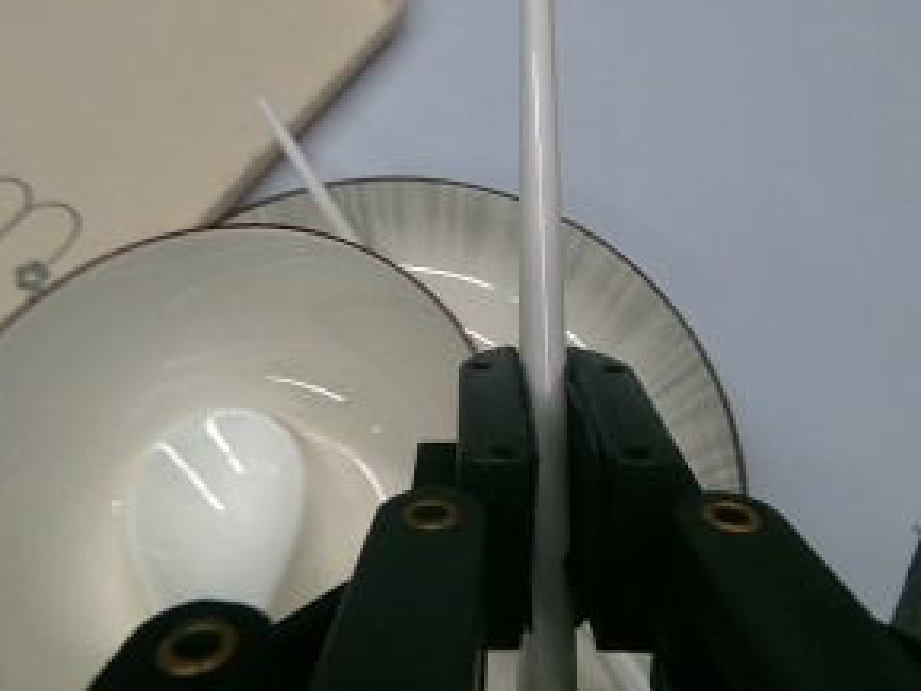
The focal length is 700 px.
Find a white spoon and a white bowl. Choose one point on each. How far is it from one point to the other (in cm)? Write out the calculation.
White spoon: at (218, 495), depth ≈ 19.2 cm
White bowl: at (46, 383), depth ≈ 15.1 cm
Difference across the image ≈ 3.8 cm
Depth difference = 19.2 - 15.1 = 4.1 cm
Straight-line distance = sqrt(difference across the image^2 + depth difference^2) = sqrt(3.8^2 + 4.1^2) = 5.6 cm
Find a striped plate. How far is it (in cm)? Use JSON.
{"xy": [667, 335], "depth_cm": 19.1}
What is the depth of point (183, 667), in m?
0.056
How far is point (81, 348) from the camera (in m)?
0.154
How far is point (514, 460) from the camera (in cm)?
7.6
